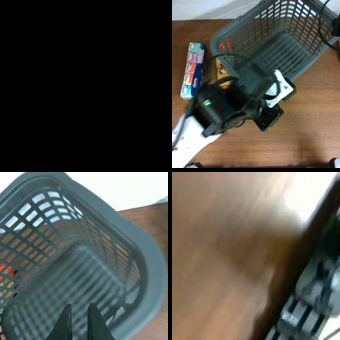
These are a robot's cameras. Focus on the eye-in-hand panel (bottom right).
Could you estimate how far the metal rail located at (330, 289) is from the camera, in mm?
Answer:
Approx. 458 millimetres
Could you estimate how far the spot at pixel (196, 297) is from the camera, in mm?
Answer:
Approx. 421 millimetres
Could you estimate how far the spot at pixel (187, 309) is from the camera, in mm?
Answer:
Approx. 416 millimetres
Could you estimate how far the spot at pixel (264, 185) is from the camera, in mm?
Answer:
Approx. 465 millimetres
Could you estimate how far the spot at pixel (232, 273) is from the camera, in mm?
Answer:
Approx. 440 millimetres
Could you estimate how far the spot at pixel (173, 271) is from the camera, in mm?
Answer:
Approx. 412 millimetres
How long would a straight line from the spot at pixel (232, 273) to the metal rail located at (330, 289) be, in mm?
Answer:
Approx. 122 millimetres
